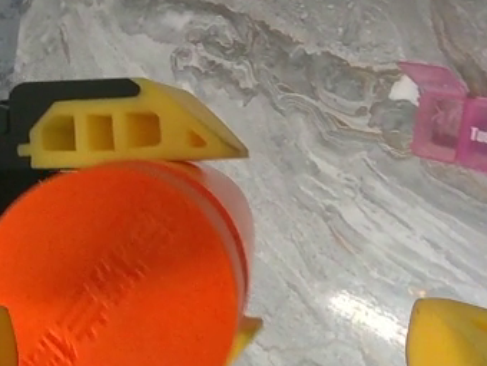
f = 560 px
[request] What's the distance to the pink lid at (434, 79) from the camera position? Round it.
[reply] 32 centimeters
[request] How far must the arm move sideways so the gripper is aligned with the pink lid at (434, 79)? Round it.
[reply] right: 13 centimeters
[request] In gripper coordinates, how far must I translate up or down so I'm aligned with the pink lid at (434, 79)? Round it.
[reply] down: 4 centimeters
